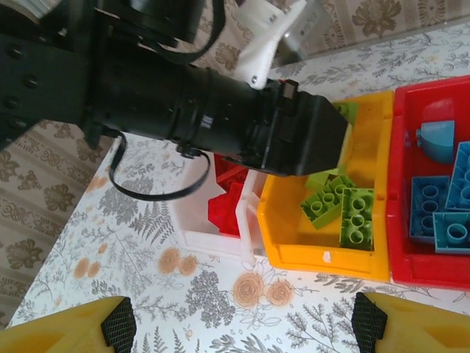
Q: Would a small pan to the left move the blue lego at column 429, row 188 closer to the edge of the picture?
A: Yes
Q: A hand reaching in from which edge of the photo is less likely to knock the red container at column 460, row 99, right or left?
A: Left
Q: If the next step is grabbing the blue lego at column 429, row 188, which way, left or right in the camera image, should the gripper head?
A: Right
Q: A vertical line starts at the photo's centre and slides sideways. To reach a side edge without ever crossing the red container at column 460, row 99, which way should it slide, right or left?
A: Left
